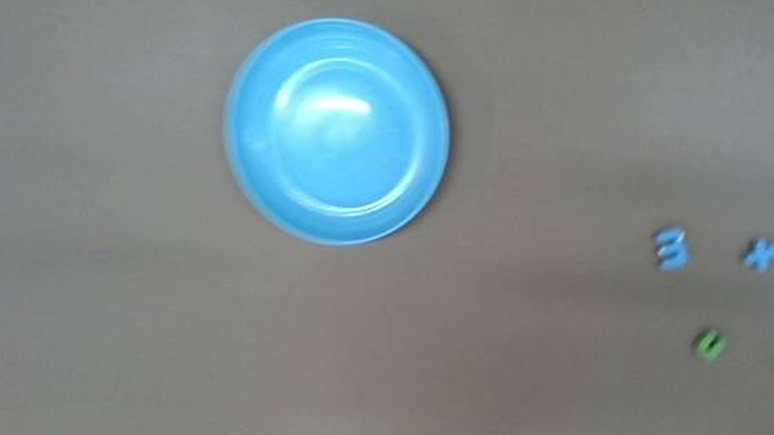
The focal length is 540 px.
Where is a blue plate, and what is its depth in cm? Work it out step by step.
Position in the image: (339, 118)
Endpoints: (337, 18), (337, 243)
Apparent size = 243 − 18 = 225 px
True size ≈ 19.8 cm
Distance = focal length × true size / apparent size = 540 × 19.8 / 225 = 47.5 cm
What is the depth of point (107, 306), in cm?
55.5
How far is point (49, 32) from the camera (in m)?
0.48
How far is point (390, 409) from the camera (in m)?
0.58
